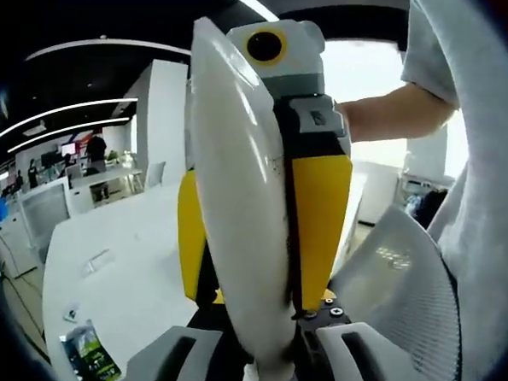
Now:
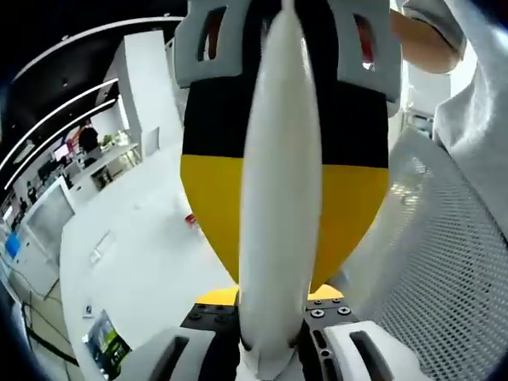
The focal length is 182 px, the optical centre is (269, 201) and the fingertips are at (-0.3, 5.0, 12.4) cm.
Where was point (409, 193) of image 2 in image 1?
[397, 257]
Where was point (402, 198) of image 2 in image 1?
[390, 260]
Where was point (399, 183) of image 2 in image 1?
[386, 247]
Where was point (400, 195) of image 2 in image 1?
[389, 257]
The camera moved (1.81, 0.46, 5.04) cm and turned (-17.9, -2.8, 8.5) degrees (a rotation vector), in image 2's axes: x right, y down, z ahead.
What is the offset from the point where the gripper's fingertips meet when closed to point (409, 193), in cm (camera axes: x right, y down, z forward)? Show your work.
Same point in image 1: (397, 257)
Lens distortion: too large to triangulate
Depth ≈ 19.3 cm
Right of the camera ≈ 19.0 cm
Down from the camera ≈ -1.1 cm
Offset = (right, down, depth) − fingertips = (19.0, -1.1, 19.3) − (-0.3, 5.0, 12.4) = (19.3, -6.1, 6.9) cm
Would the fingertips close on that exact spot? no
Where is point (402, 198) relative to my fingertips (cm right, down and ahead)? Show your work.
Same point in image 1: (390, 260)
Lens distortion: too large to triangulate
Depth ≈ 20.5 cm
Right of the camera ≈ 18.6 cm
Down from the camera ≈ -0.4 cm
Offset = (right, down, depth) − fingertips = (18.6, -0.4, 20.5) − (-0.3, 5.0, 12.4) = (18.9, -5.4, 8.1) cm
Would the fingertips close on that exact spot? no
